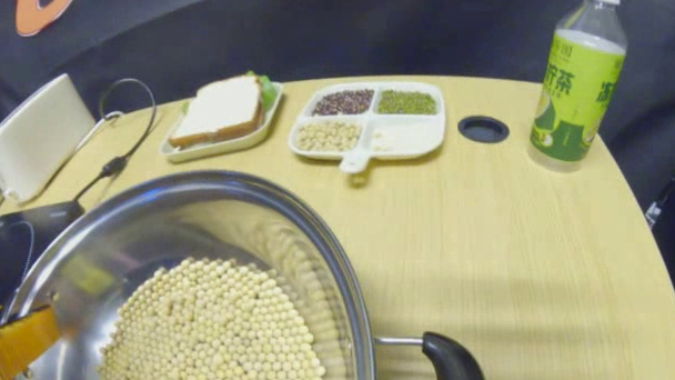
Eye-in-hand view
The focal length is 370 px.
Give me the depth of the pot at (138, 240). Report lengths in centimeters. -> Maybe 24.1 centimeters.
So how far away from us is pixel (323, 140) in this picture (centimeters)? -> Depth: 35.9 centimeters.
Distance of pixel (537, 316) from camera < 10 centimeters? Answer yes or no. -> no
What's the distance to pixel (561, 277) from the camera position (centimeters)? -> Pixel (561, 277) sits about 20.9 centimeters away.
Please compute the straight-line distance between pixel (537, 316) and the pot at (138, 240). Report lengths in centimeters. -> About 29.3 centimeters.
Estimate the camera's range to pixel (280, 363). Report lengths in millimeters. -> Approximately 183 millimeters.
